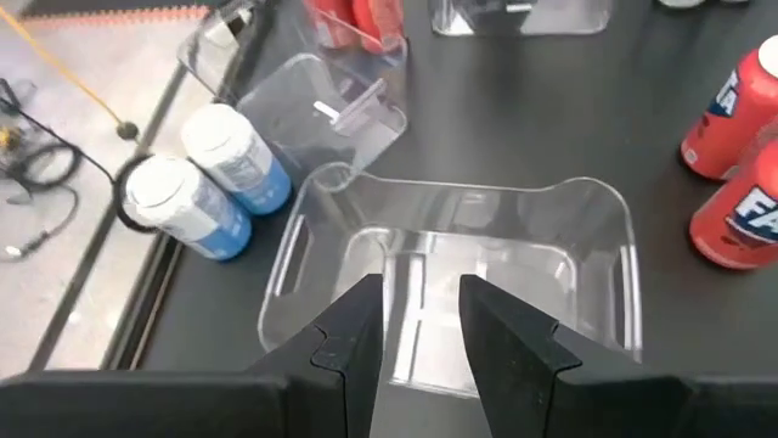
If a cloth is pulled across the picture starting from the left edge, which gets covered first: the light blue can at 227,150 or the red can at 744,105?
Answer:
The light blue can
If the gripper was sweeping rightward in the camera view to line up with the light blue can at 227,150 and stopped now, which describes its error, stopped short or overshot?
Answer:
Overshot
